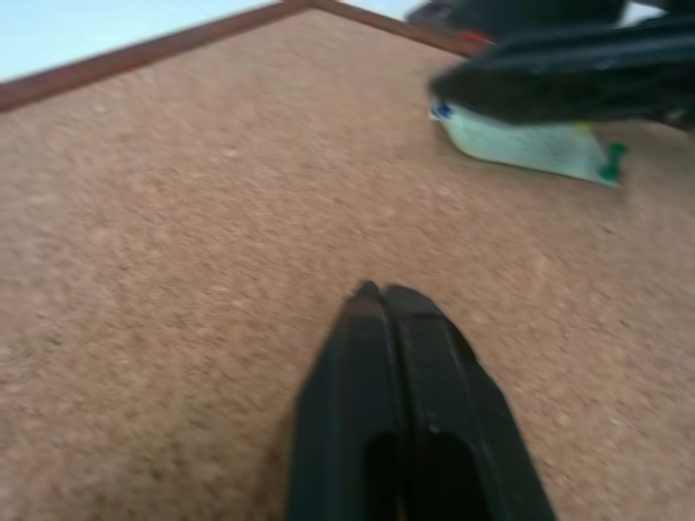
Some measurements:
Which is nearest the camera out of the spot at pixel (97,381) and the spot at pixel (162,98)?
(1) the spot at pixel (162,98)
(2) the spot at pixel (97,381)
(2) the spot at pixel (97,381)
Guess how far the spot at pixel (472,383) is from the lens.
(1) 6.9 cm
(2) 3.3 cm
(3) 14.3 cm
(1) 6.9 cm
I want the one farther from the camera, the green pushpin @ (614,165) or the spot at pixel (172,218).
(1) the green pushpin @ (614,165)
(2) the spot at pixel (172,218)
(1) the green pushpin @ (614,165)
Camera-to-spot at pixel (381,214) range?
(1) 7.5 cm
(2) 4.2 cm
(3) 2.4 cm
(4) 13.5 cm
(4) 13.5 cm
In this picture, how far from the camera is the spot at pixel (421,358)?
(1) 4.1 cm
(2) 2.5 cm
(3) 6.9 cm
(3) 6.9 cm
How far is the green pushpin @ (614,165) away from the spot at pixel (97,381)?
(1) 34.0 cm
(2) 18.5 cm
(2) 18.5 cm
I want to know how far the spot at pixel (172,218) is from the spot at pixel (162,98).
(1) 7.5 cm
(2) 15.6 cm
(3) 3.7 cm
(1) 7.5 cm
